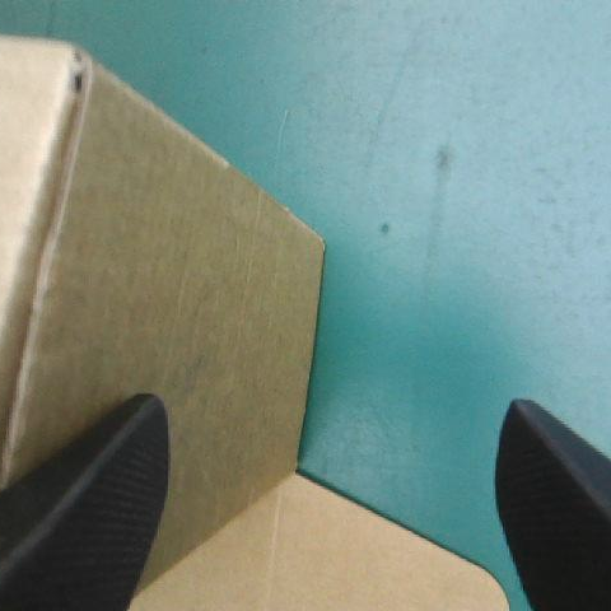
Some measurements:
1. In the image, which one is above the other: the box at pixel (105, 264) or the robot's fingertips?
The box at pixel (105, 264).
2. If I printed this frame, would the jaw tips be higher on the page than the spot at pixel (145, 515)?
Yes.
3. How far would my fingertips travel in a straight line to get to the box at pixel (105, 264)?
5.4 centimeters.
